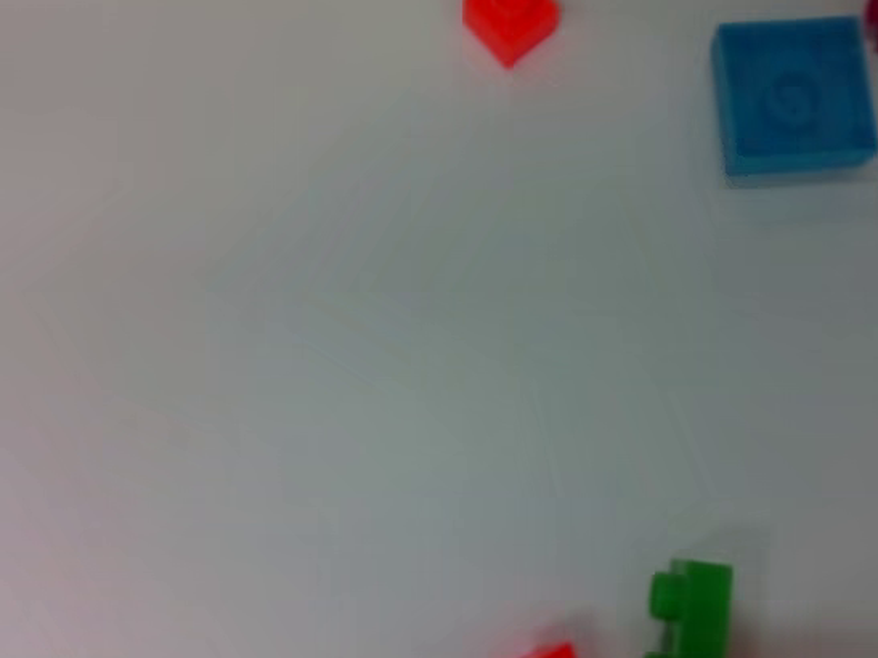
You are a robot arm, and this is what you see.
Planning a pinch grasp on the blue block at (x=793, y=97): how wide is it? 1.3 inches
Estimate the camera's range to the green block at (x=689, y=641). 7.5 inches
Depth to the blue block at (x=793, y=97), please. 8.5 inches
